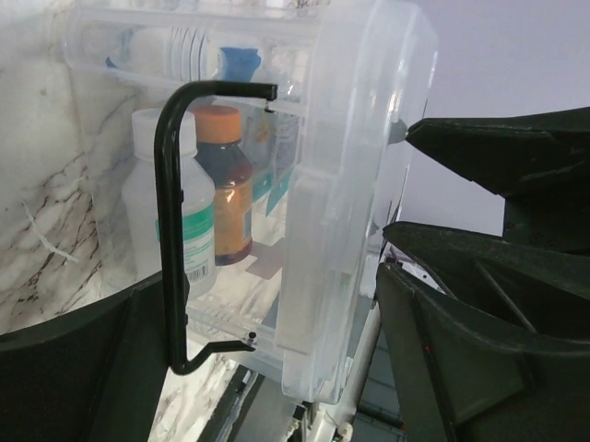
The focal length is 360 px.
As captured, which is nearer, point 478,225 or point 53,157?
point 53,157

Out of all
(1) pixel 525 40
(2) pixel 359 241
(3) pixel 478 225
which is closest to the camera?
(2) pixel 359 241

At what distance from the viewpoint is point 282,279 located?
125 millimetres

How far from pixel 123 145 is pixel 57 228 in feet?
0.170

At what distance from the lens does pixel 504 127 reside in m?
0.164

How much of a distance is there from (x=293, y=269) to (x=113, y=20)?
0.397 feet

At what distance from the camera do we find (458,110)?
0.649m

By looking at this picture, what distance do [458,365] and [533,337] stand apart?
0.63 inches

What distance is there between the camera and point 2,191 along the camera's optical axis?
136 mm

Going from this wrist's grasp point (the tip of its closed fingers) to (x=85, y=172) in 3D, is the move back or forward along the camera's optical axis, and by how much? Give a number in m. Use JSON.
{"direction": "forward", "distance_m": 0.019}

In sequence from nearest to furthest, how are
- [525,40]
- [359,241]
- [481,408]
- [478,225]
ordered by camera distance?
[481,408], [359,241], [525,40], [478,225]

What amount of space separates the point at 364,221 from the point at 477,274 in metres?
0.065

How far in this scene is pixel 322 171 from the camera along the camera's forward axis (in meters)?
0.110

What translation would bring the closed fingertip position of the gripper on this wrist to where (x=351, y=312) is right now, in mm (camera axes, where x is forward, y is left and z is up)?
(-14, -27, -14)

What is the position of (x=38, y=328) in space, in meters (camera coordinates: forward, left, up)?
(0.082, 0.060, -0.024)

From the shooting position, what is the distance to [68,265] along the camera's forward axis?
173mm

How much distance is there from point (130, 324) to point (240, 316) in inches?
2.92

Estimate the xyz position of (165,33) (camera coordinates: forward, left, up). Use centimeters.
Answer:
(13.1, 4.9, 7.1)

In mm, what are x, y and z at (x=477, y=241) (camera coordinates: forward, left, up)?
(139, -69, -6)

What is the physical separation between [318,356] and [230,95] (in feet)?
0.325

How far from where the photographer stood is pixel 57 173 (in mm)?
155

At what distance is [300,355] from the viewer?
5.46 inches

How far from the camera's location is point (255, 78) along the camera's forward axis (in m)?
0.116

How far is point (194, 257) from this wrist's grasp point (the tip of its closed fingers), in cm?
6.4

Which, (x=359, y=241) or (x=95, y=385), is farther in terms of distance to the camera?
(x=359, y=241)

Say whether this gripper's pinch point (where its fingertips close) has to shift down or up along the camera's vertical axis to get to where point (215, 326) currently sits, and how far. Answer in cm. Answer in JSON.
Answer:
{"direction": "down", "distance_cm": 2.7}
